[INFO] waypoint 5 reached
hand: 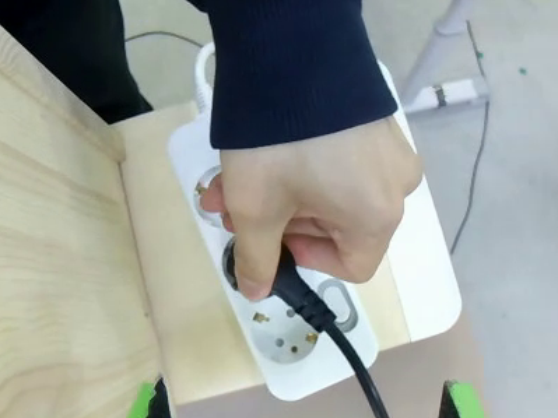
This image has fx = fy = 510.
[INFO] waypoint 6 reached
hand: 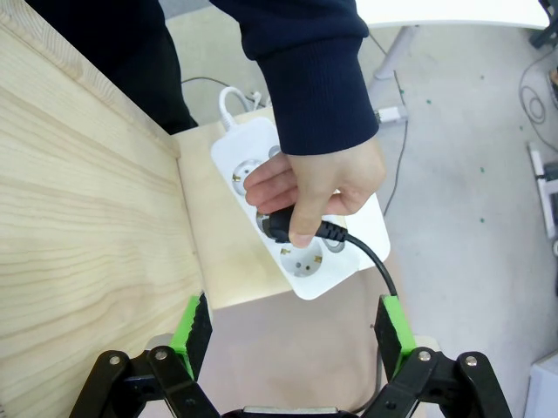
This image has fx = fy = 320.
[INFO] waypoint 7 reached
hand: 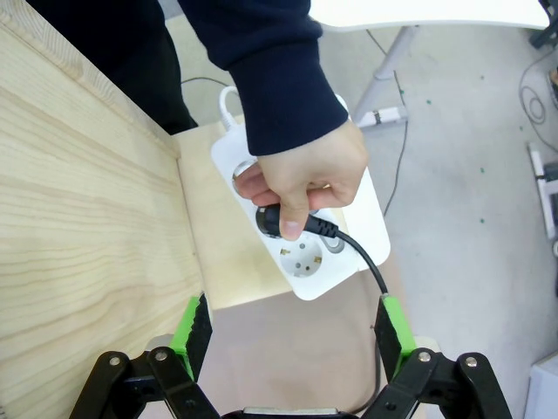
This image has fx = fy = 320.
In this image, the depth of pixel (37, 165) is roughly 10 cm.
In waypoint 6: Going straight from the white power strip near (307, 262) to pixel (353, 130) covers 16 cm.
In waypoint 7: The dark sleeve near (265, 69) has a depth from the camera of 17 cm.
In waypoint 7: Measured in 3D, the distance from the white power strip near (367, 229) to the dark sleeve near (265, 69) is 21 cm.
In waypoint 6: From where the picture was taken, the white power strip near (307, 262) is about 30 cm away.
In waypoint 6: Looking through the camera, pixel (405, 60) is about 138 cm away.
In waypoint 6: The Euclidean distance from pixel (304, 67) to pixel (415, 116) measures 141 cm.
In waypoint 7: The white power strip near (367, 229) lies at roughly 32 cm from the camera.
